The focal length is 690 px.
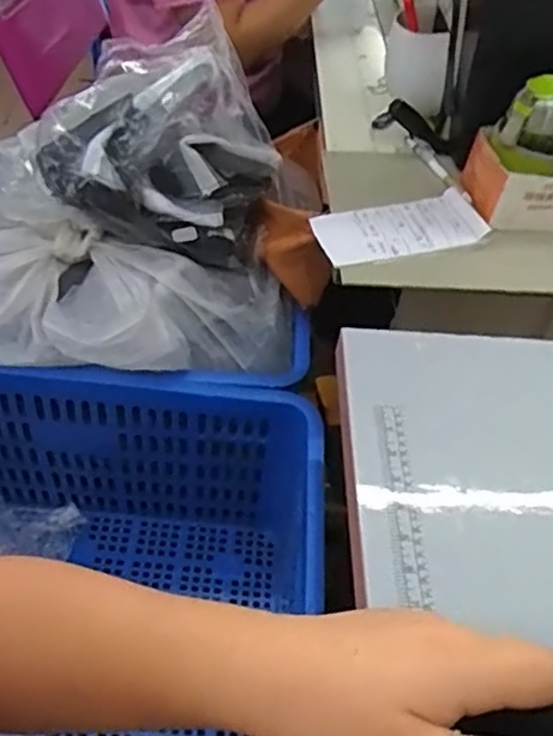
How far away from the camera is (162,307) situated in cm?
81.0

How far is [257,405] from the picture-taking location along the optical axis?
0.80m

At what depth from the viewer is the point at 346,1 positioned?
120.4 cm

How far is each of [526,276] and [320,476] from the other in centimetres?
30.1

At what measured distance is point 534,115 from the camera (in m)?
0.71

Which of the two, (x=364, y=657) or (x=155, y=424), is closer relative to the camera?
(x=364, y=657)

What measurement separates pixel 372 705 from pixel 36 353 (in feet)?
2.06

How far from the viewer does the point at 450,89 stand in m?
0.83

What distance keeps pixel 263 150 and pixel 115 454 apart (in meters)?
0.42

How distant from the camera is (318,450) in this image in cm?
77.1

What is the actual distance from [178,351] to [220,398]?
2.83 inches

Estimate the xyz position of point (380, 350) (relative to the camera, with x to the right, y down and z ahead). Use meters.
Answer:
(0.106, -0.018, 0.712)

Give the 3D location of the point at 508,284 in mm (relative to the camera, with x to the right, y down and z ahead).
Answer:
(239, -87, 722)

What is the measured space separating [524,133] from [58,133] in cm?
50.3

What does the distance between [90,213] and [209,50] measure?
0.23 metres

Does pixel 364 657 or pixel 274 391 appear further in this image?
pixel 274 391

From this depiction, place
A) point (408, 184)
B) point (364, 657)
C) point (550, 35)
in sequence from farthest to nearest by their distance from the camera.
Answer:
point (408, 184), point (550, 35), point (364, 657)

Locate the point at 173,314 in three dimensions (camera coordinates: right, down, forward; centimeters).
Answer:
(-12.2, -6.3, 81.5)

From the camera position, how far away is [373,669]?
0.26 metres

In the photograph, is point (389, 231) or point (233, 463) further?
point (233, 463)

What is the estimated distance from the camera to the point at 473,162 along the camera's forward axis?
791 millimetres

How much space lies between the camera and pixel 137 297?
79.5cm

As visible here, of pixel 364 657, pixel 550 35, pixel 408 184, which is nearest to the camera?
pixel 364 657
